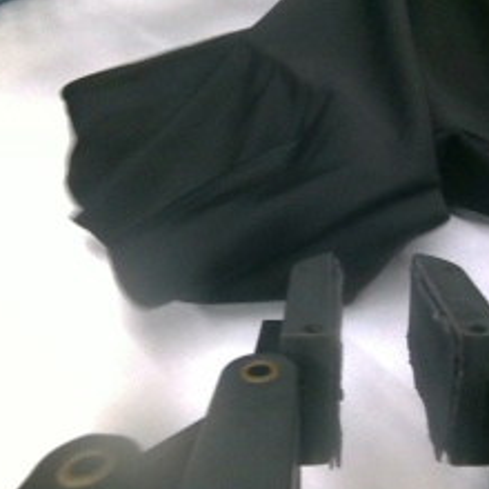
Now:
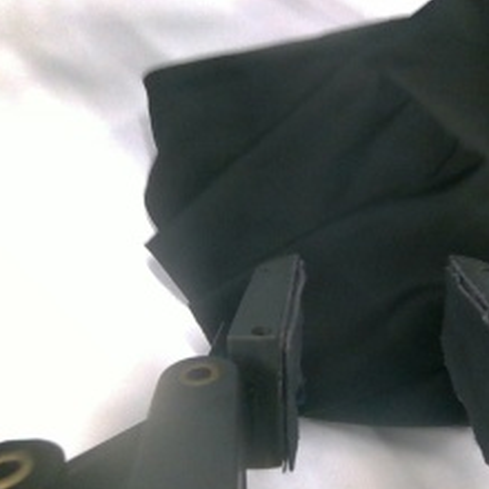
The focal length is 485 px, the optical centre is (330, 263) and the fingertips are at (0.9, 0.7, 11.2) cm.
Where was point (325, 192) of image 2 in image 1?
[225, 160]
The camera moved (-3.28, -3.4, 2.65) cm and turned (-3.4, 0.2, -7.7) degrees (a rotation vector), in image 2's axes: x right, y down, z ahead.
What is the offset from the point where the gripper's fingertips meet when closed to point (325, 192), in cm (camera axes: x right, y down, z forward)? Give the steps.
Match in image 1: (225, 160)
Lens distortion: small
Corrected for the turn = (225, 160) rotated by (3.4, -0.2, 7.7) degrees = (239, 116)
Parallax in x = 239 - 325 = -86 px
Pixels from centre = 239 - 330 = -91 px
Depth = (focal length * move right - pixels from centre * move ahead) / parallax = (485 * (-3.28) - (-91) * 2.65) / (-86) = (-1590.8 - (-241.15)) / (-86) = -1349.65 / (-86) = 15.7 cm
Right of the camera = (x - centre x) * depth / focal length = (325 - 330) * 15.7 / 485 = -0.2 cm
Down from the camera = (y - centre y) * depth / focal length = (192 - 263) * 15.7 / 485 = -2.3 cm
Offset = (right, down, depth) - fingertips = (-0.2, -2.3, 15.7) - (0.9, 0.7, 11.2) = (-1.1, -3.0, 4.5) cm
Between the fingers? no
